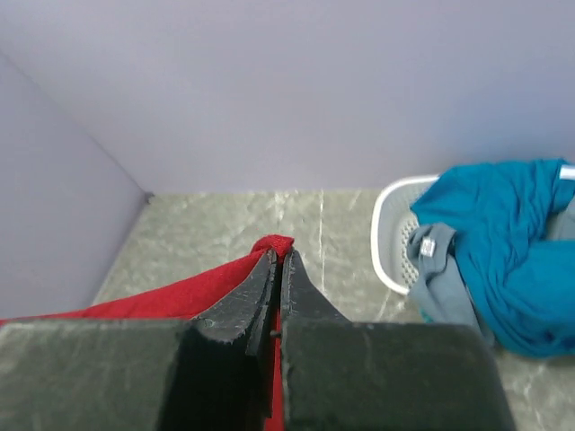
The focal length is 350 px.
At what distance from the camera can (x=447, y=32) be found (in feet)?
1.626

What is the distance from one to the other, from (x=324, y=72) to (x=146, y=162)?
0.590 meters

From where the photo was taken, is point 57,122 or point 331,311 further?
point 57,122

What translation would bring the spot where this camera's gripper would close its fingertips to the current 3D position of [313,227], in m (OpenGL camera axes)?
(0.047, -0.013, -0.656)

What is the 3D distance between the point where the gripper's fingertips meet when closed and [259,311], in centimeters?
6.5

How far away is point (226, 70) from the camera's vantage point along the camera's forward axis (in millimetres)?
641

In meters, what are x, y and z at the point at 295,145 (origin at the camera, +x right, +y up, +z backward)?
(0.001, 0.147, -0.760)

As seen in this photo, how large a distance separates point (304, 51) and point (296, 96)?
0.092m

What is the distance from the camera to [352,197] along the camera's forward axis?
2.683 ft

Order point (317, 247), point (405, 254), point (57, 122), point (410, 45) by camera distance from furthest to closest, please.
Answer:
1. point (57, 122)
2. point (317, 247)
3. point (405, 254)
4. point (410, 45)

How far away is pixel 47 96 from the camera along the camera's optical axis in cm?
82.6

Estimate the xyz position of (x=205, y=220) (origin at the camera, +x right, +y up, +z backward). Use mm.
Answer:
(-235, -18, -931)

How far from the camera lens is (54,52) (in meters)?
0.707

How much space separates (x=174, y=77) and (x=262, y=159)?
0.834ft

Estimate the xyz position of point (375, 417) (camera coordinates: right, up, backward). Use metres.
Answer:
(0.007, -0.017, -0.029)

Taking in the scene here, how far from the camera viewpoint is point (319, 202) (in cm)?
84.2

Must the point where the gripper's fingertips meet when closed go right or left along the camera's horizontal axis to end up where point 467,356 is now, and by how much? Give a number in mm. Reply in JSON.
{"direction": "right", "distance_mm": 21}

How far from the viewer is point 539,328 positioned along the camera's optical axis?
0.466 m

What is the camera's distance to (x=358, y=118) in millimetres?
660

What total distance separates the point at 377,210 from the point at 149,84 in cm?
52.5

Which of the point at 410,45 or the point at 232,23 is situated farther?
the point at 232,23

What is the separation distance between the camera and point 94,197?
37.02 inches

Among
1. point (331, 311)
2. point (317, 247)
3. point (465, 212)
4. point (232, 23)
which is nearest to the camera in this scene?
point (331, 311)

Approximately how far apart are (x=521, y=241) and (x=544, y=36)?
0.287m

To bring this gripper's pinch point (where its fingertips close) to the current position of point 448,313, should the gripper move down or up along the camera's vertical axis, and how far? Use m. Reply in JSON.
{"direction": "down", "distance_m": 0.130}

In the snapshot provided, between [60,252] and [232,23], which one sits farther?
[60,252]

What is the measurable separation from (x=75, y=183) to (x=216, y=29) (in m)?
0.576
